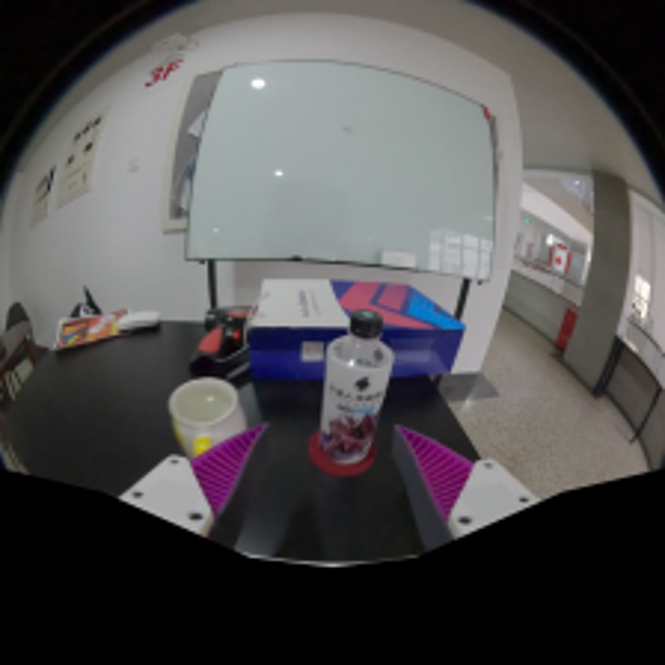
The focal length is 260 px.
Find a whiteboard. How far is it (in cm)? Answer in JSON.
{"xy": [339, 161], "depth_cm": 75.7}
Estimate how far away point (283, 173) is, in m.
0.75
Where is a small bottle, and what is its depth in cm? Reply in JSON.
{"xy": [357, 366], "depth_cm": 23.3}
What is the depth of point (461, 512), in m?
0.07
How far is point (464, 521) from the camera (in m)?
0.06
